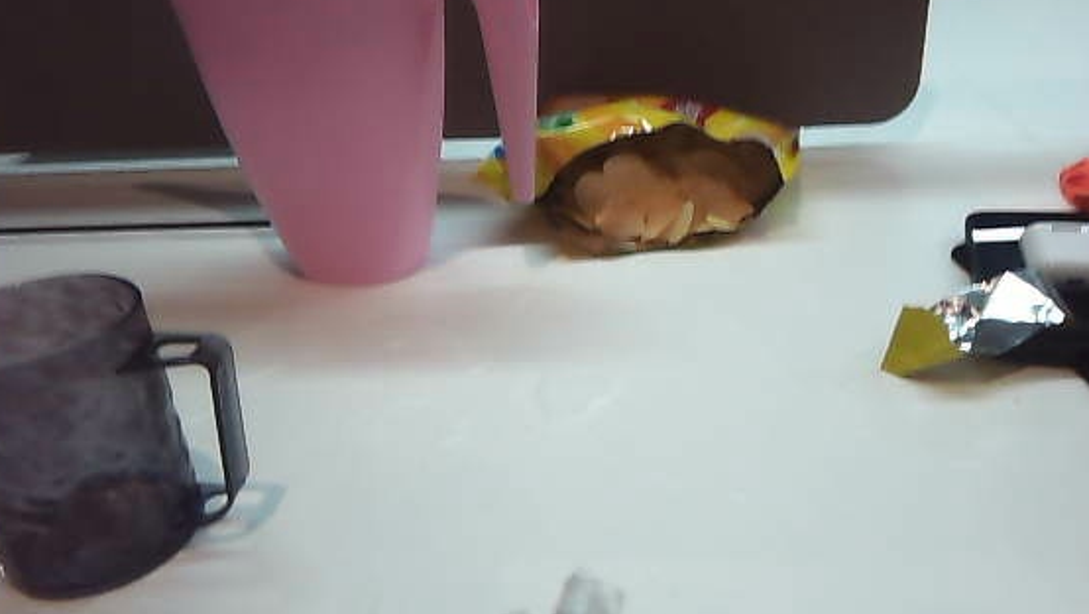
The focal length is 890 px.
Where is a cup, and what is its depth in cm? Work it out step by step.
Pixel: (89, 496)
Opposite edges: (111, 276), (111, 587)
Apparent span = 587 - 276 = 311 px
Actual span: about 11.8 cm
Depth = focal length * actual span / apparent span = 890 * 11.8 / 311 = 33.8 cm
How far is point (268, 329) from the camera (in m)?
0.517
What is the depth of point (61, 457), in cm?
31.1
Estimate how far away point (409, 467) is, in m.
0.395
